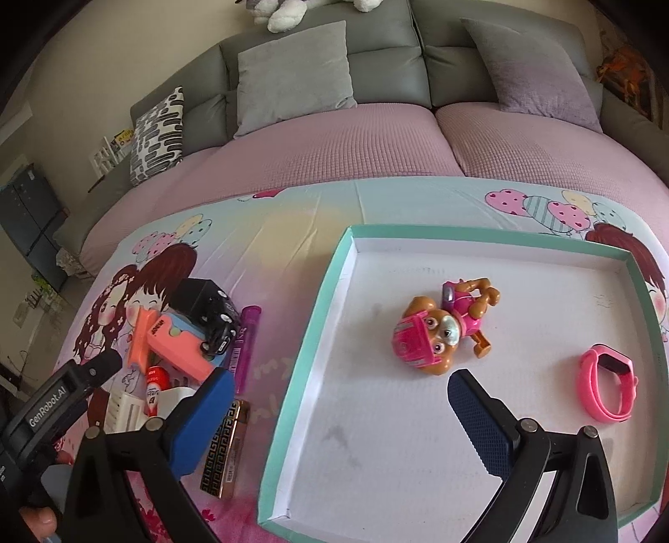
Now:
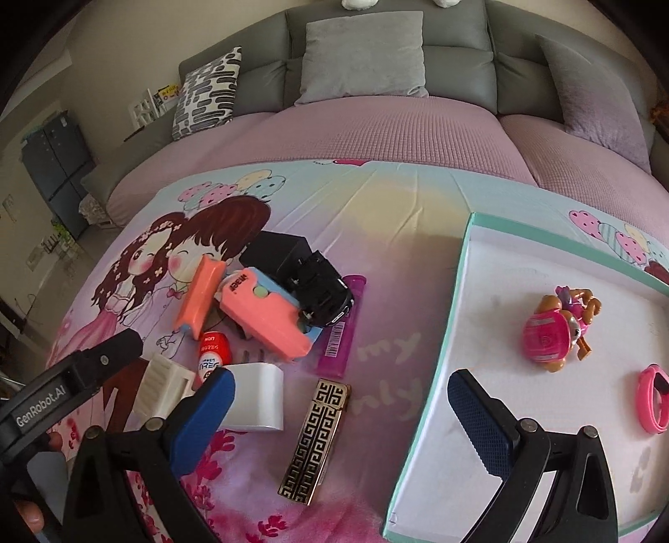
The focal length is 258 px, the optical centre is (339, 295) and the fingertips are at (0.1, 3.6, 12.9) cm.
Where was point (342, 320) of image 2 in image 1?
[237, 347]
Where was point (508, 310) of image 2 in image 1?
[388, 317]
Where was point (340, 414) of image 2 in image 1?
[236, 423]
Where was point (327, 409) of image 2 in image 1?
[226, 420]
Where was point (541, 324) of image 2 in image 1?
[402, 330]
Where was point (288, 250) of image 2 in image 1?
[198, 293]
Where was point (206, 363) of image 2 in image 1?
[150, 391]
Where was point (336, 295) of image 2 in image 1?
[220, 328]
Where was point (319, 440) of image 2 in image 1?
[221, 445]
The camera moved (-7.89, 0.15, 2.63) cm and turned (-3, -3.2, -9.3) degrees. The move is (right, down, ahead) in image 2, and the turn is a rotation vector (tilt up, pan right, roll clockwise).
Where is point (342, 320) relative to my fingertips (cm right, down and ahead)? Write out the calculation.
Same point in image 1: (237, 347)
Lens distortion: too large to triangulate
Depth ≈ 17.8 cm
Right of the camera = (x - centre x) * depth / focal length = (342 - 339) * 17.8 / 258 = 0.2 cm
Down from the camera = (y - centre y) * depth / focal length = (320 - 295) * 17.8 / 258 = 1.7 cm
From the fingertips = (right, down, depth) - fingertips = (0.2, 1.7, 17.8) - (0.1, 3.6, 12.9) = (0.1, -1.9, 4.9) cm
Between the fingers? no
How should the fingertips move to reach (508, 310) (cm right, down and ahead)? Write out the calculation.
Same point in image 1: (388, 317)
Lens distortion: too large to triangulate
Depth ≈ 15.9 cm
Right of the camera ≈ 12.4 cm
Down from the camera ≈ 1.1 cm
From the fingertips = (right, down, depth) - fingertips = (12.4, 1.1, 15.9) - (0.1, 3.6, 12.9) = (12.3, -2.5, 3.0) cm
Between the fingers? no
